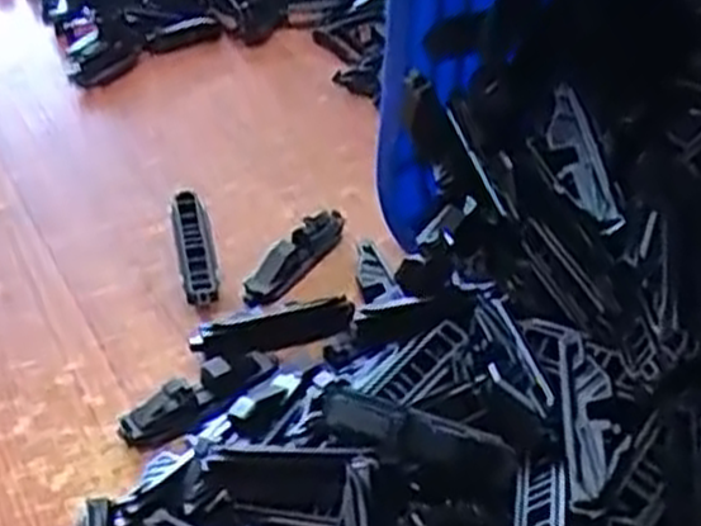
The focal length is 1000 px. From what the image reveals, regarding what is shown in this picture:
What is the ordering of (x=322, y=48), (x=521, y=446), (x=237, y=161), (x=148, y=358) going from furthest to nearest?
(x=322, y=48) > (x=237, y=161) > (x=148, y=358) > (x=521, y=446)

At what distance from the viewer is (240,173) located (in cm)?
60.1

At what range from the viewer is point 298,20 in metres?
0.73

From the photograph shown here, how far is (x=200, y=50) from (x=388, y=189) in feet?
0.83

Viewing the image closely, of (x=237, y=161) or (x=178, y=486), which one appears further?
(x=237, y=161)

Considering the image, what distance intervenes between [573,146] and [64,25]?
44.4 cm

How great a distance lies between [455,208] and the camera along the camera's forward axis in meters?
0.48

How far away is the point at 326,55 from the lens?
0.71 m

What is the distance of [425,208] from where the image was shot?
0.53 metres

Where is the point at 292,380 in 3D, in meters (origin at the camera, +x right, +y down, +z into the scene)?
(-0.025, 0.051, 0.432)

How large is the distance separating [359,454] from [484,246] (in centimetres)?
17.4

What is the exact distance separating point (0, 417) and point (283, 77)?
0.33 metres

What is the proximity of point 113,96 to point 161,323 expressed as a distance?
0.23 m

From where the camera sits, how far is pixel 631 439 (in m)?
0.36

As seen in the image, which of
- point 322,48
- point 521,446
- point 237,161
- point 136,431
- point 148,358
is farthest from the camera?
point 322,48

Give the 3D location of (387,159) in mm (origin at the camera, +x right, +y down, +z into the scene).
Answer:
(19, -53, 513)

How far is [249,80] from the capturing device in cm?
68.4

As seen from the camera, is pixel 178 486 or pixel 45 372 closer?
pixel 178 486

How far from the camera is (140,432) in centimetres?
43.4

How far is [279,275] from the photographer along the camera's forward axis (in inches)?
20.44

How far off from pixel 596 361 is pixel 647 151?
10.7cm

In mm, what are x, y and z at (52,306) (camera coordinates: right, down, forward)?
(-151, 22, 499)

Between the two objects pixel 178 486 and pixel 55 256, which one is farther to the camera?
pixel 55 256
